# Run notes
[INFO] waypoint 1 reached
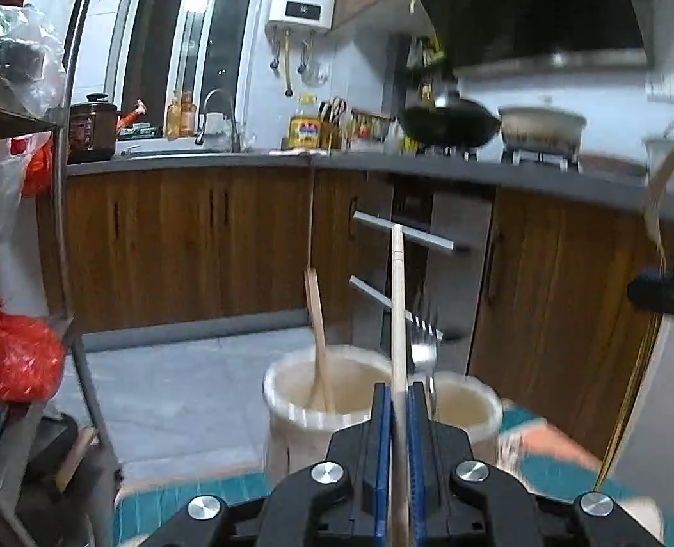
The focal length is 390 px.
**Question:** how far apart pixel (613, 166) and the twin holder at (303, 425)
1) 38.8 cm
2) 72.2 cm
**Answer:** 2

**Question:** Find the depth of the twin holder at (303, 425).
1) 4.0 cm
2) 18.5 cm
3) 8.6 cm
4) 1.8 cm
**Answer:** 2

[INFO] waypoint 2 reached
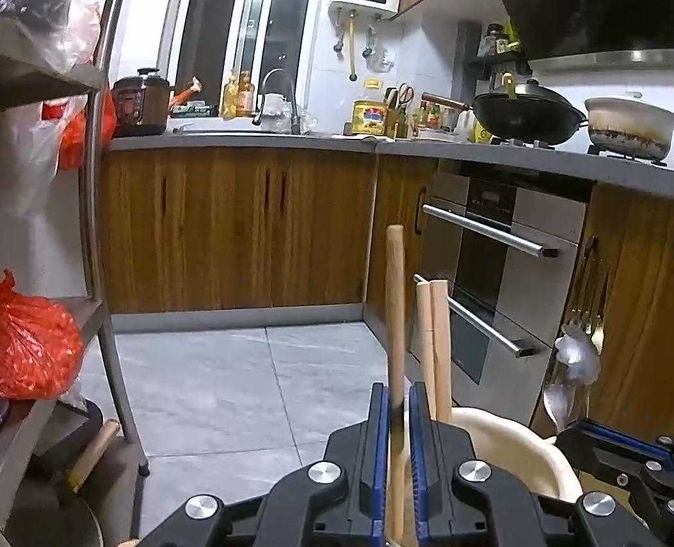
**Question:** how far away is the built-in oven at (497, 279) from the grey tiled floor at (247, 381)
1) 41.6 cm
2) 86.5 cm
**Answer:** 2

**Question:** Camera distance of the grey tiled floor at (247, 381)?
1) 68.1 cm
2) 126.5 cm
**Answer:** 2

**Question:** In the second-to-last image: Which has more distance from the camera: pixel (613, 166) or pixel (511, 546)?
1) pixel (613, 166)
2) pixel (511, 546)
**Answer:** 1

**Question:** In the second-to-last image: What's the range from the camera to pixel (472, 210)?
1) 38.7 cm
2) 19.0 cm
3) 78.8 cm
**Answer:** 3

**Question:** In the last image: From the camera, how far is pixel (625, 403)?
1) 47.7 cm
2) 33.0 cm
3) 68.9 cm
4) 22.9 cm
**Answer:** 1

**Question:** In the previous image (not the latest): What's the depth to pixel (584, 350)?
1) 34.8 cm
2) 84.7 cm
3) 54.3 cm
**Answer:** 3

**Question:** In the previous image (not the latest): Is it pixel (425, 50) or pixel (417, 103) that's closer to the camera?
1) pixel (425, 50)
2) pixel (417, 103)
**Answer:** 2

